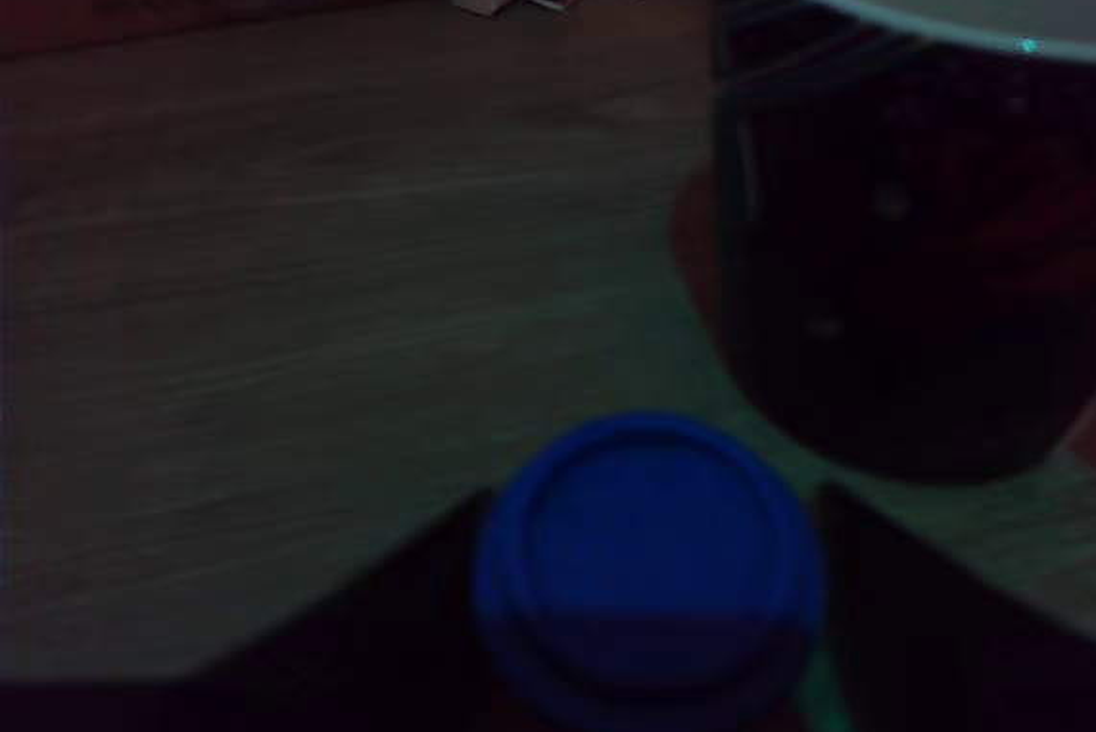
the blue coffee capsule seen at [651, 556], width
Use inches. 1.4 in.
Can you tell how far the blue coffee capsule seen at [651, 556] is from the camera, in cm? 9.0 cm.
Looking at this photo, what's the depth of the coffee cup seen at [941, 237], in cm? 10.3 cm.
